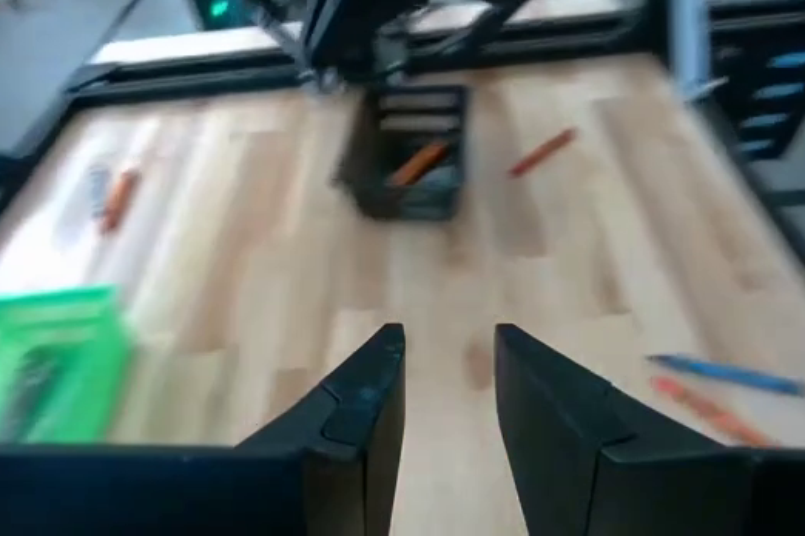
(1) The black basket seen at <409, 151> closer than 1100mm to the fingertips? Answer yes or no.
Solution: Yes
